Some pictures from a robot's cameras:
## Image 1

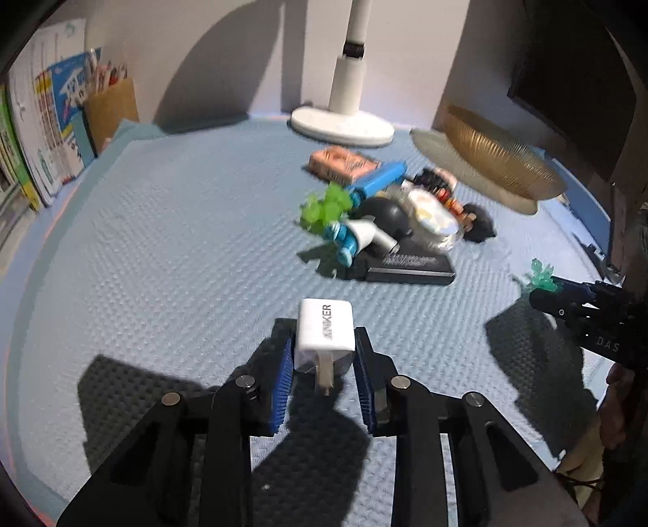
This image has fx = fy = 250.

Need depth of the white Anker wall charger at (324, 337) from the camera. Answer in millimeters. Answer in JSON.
{"estimate_mm": 103}

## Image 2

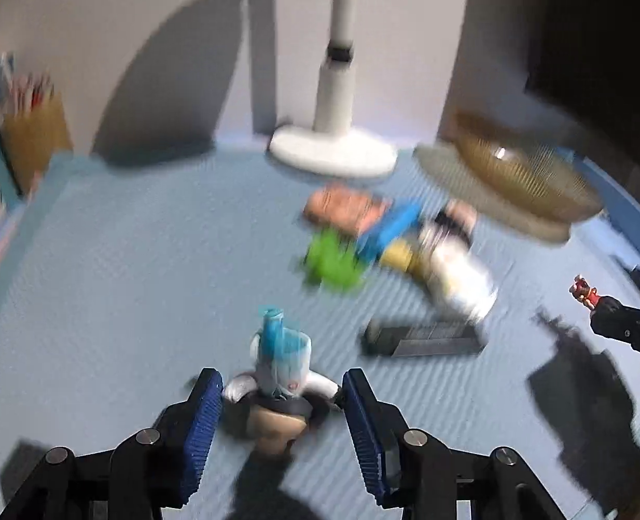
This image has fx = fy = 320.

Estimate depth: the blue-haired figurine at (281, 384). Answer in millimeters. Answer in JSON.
{"estimate_mm": 115}

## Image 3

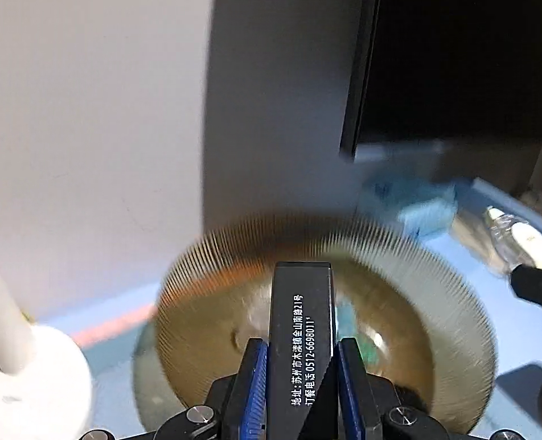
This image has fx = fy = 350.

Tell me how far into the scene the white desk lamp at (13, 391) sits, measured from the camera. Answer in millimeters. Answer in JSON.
{"estimate_mm": 208}

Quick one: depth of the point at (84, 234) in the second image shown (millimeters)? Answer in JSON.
{"estimate_mm": 230}

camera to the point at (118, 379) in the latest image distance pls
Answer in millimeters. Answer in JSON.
{"estimate_mm": 252}

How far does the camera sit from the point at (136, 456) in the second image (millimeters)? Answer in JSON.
{"estimate_mm": 57}

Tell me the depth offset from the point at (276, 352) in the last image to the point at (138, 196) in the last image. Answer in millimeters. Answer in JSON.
{"estimate_mm": 206}

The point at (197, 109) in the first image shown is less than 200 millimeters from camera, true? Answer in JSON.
{"estimate": false}

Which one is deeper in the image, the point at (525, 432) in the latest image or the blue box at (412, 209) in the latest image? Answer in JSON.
{"estimate": "blue box at (412, 209) in the latest image"}

